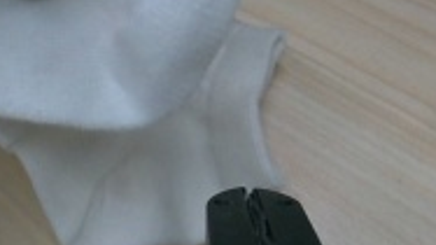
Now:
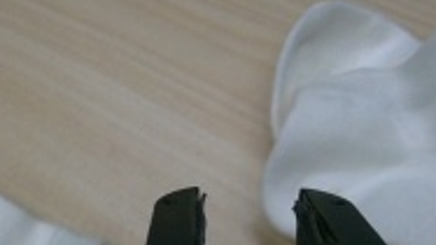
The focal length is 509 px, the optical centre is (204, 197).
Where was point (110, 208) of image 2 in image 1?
hidden
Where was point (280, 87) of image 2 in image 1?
out of view
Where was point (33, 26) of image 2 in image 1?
hidden
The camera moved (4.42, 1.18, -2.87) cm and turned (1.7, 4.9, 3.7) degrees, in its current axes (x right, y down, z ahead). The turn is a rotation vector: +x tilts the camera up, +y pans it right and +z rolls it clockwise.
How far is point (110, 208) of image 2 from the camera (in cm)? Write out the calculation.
Match in image 1: hidden, so can't triangulate
Depth by eye ≈ 16.6 cm
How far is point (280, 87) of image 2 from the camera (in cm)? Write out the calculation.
Match in image 1: out of view, so can't triangulate
Depth by eye ≈ 16.6 cm
